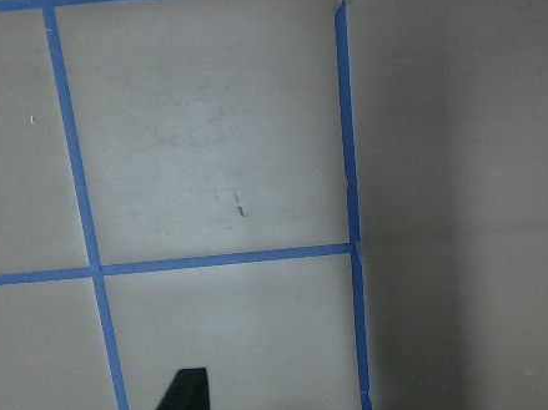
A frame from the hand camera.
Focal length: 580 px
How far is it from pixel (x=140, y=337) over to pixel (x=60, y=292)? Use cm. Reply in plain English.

In the real scene, pixel (x=140, y=337) and pixel (x=60, y=292) are separated by 8.4 cm, point to point.

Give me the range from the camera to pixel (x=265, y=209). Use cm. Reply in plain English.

The z-distance from the camera to pixel (x=265, y=209) is 53.0 cm.

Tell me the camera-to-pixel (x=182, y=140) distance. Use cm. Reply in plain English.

The distance from the camera to pixel (x=182, y=140) is 51.7 cm.

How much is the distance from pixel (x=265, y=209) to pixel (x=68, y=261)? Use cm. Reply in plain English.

Measured point to point, pixel (x=265, y=209) and pixel (x=68, y=261) are 18.7 cm apart.

